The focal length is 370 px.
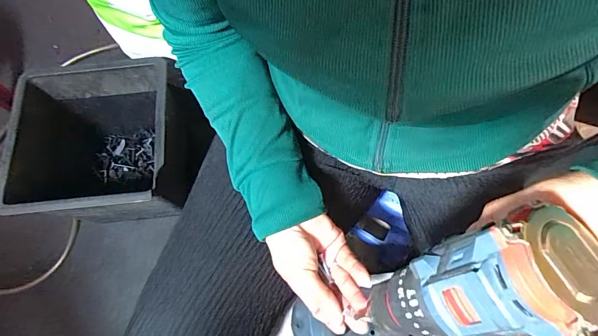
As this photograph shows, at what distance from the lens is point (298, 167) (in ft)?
1.231

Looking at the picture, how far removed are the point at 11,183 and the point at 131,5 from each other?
13.65 inches

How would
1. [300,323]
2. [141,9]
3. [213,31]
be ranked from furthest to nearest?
[141,9]
[300,323]
[213,31]

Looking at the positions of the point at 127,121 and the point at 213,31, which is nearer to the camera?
the point at 213,31

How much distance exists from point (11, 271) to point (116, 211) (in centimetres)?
33.4

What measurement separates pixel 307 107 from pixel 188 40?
0.136m

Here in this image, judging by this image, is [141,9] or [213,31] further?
[141,9]

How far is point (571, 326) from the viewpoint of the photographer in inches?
6.42

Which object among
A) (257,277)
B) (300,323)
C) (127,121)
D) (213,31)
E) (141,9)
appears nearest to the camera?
(213,31)

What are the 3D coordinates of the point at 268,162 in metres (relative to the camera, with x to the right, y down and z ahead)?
(-0.030, -0.006, 0.361)

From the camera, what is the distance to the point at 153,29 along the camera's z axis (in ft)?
1.986

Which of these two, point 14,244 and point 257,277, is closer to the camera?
point 257,277

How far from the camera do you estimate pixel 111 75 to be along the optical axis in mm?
662

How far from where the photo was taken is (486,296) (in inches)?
7.04

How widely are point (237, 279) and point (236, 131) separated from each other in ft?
0.504

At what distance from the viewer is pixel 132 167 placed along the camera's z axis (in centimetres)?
79.8

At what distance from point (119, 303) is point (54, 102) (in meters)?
0.414

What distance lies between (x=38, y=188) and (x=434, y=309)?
2.329 feet

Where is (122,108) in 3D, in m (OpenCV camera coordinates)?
(-0.365, -0.124, 0.744)

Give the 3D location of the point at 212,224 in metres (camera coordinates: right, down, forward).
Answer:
(-0.092, 0.059, 0.391)

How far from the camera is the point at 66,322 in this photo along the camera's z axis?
74.3 cm

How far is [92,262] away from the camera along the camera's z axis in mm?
762

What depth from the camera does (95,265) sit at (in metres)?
0.763
